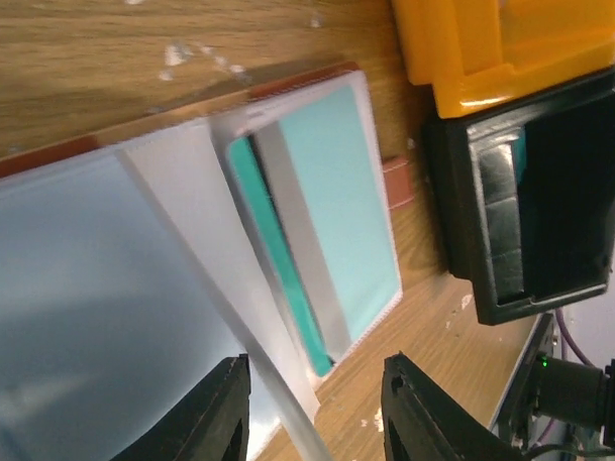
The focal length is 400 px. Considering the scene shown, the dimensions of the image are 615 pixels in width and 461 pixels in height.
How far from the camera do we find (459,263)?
0.23 m

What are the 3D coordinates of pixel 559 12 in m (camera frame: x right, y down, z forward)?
(0.127, -0.109, 0.197)

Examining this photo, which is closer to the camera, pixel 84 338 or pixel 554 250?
pixel 84 338

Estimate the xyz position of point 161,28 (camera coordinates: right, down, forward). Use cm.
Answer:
(-3.5, -4.9, 9.7)

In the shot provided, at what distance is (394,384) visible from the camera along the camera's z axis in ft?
0.28

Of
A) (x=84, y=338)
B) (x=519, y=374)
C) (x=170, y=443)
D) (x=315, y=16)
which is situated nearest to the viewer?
(x=170, y=443)

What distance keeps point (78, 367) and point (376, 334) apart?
0.422 feet

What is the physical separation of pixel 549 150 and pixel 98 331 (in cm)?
18.8

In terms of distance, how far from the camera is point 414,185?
200 millimetres

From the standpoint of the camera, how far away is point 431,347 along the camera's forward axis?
0.23 m

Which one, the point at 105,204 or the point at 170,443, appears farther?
the point at 105,204

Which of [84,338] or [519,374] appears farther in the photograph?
[519,374]

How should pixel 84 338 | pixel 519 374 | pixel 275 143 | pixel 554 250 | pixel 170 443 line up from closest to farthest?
1. pixel 170 443
2. pixel 84 338
3. pixel 275 143
4. pixel 554 250
5. pixel 519 374

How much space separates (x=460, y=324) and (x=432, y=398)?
21.8cm

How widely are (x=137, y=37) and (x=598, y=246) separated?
0.779 ft

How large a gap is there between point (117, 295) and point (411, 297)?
155mm

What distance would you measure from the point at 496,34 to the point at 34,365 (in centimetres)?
17.4

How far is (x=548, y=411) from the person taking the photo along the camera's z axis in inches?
15.60

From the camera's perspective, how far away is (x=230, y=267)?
4.18 inches

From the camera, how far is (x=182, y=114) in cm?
10.2

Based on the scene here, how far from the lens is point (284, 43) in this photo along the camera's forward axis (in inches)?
5.01

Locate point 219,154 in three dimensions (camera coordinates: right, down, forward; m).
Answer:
(-0.022, -0.019, 0.099)

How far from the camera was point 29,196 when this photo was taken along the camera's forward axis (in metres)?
0.07
